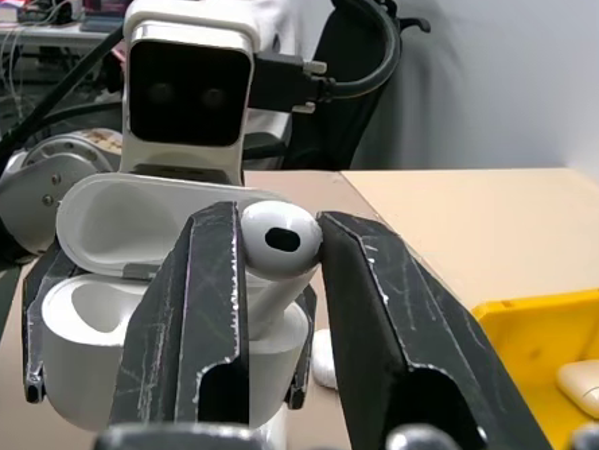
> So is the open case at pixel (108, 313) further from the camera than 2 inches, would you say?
yes
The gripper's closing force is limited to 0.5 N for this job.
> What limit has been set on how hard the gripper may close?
The closing force is limited to 0.5 N.
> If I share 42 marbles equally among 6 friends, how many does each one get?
Each friend gets 7 marbles.
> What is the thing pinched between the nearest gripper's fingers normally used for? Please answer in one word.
Listening
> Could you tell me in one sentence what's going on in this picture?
A black two-fingered gripper holds a white earbud over an open white case, which is held by another robot gripper, with a yellow container off to the right.
